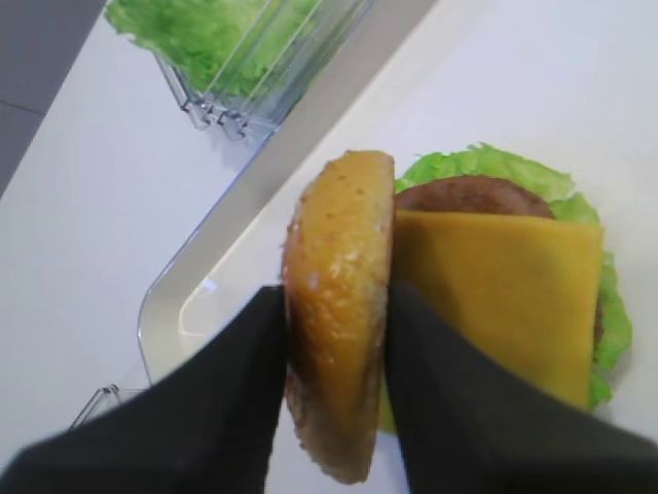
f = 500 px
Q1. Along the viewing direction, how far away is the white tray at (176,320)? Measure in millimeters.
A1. 351

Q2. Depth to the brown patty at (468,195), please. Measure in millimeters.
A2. 173

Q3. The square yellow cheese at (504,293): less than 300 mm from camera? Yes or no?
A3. Yes.

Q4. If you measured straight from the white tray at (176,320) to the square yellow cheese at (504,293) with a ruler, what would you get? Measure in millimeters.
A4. 253

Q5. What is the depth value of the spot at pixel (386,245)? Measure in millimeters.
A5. 115

